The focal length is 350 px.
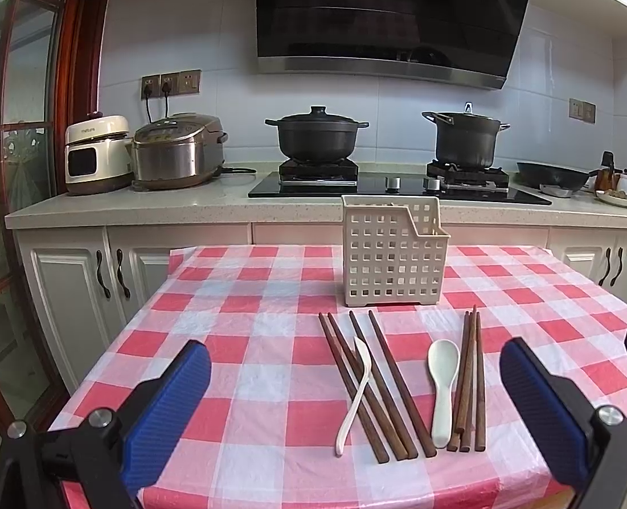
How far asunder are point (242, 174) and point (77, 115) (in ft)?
2.672

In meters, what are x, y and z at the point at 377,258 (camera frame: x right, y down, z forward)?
(0.087, 0.006, 0.478)

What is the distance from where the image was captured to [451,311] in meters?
0.481

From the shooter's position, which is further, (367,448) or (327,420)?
(327,420)

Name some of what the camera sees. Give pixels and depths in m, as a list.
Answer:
- counter (175, 206): 0.740 m
- red-checked table (255, 372): 0.367 m
- cream perforated holder (393, 258): 0.478 m

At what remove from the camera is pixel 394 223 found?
0.458m

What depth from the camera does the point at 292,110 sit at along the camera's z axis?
1.232 m

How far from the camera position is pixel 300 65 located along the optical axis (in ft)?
3.571

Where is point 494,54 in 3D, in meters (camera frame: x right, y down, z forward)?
(0.632, -0.723, 0.993)

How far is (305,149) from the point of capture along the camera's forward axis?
93.3cm

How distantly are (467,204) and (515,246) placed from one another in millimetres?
166

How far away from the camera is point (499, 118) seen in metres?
1.218

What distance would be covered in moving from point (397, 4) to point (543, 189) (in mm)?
791

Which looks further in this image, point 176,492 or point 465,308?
point 465,308

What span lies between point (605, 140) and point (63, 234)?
2190 millimetres

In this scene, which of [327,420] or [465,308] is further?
[465,308]

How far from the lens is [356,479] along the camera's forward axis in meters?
0.233

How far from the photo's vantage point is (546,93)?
1.163 metres
